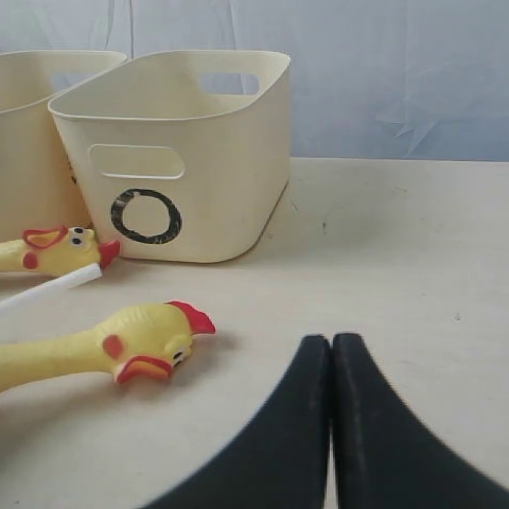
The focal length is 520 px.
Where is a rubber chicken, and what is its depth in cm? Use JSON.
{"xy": [55, 251], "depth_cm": 44.7}
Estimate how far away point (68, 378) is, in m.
0.373
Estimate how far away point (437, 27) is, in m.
0.707
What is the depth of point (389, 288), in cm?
45.1
